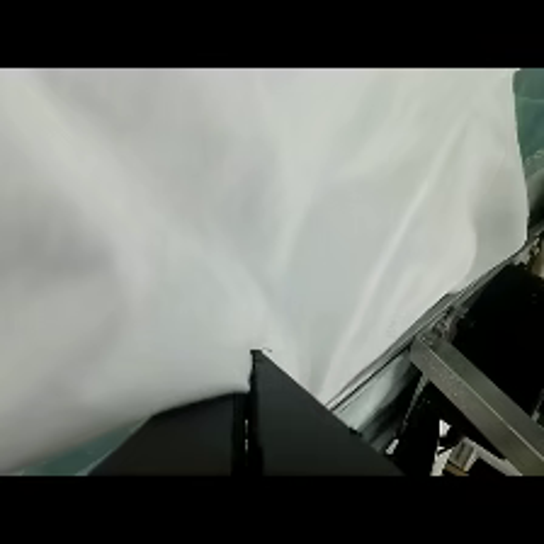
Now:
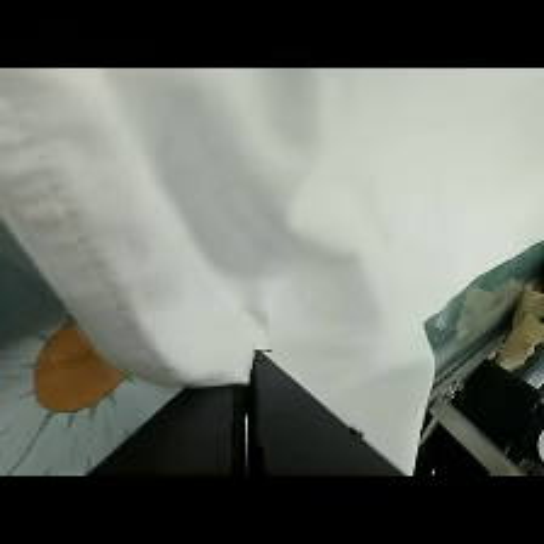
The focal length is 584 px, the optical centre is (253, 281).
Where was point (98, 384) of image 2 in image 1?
out of view
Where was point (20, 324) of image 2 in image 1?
out of view
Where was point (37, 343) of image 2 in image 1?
out of view
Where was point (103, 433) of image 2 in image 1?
out of view
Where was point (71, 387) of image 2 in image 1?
out of view
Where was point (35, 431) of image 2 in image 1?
out of view
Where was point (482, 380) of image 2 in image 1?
[491, 286]
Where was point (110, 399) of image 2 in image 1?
out of view
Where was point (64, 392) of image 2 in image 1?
out of view
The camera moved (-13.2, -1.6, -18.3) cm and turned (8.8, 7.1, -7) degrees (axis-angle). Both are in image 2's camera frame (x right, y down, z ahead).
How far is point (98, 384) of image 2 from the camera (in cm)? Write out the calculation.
In image 1: out of view, so can't triangulate
Estimated depth ≈ 17.0 cm
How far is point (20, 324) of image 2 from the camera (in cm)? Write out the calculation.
In image 1: out of view, so can't triangulate
Estimated depth ≈ 13.8 cm
